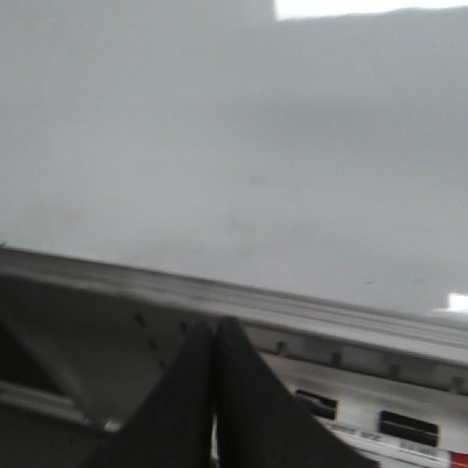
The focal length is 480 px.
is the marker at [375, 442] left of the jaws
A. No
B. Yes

A

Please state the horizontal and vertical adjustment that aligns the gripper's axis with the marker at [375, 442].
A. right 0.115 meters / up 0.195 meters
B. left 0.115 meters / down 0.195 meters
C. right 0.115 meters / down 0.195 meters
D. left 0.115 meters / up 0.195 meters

C

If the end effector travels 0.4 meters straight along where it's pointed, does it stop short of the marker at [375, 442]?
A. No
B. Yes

A

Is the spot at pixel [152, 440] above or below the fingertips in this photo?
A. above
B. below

B

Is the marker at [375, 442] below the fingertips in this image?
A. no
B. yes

B

